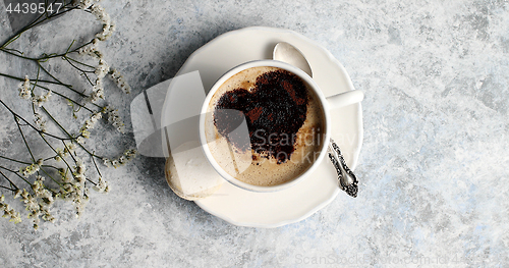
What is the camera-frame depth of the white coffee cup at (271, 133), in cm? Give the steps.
Opposite edges: (204, 100), (362, 100)
True size parallel to the image plane ≈ 11.7 cm
Apparent size = 362 - 204 = 158 px
Focal length ≈ 870 px
Depth = focal length × true size / apparent size = 870 × 11.7 / 158 = 64.4 cm
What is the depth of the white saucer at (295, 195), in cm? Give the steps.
Opposite edges: (269, 27), (269, 228)
True size parallel to the image plane ≈ 15.9 cm
Apparent size = 228 - 27 = 201 px
Depth = focal length × true size / apparent size = 870 × 15.9 / 201 = 68.8 cm
